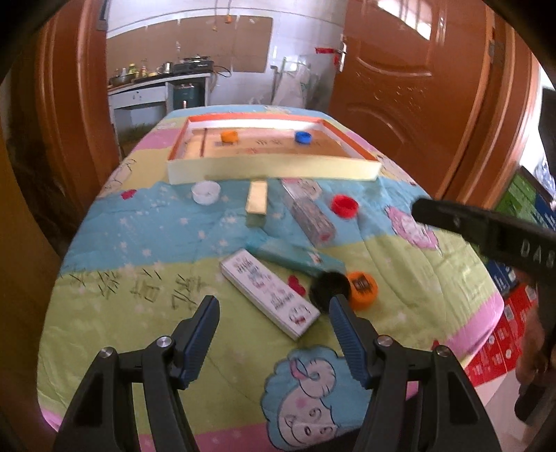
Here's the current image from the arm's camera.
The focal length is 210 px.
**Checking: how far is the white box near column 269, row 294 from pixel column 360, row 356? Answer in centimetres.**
About 8.1 cm apart.

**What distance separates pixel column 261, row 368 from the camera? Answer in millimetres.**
I'd say 115 mm.

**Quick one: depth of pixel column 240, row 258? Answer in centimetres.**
Somewhere near 15.9 cm.

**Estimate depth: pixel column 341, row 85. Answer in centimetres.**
Maybe 85.9 cm.

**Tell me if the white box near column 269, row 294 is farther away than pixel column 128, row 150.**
No

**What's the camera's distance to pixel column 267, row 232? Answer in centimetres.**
Pixel column 267, row 232 sits about 19.7 cm away.

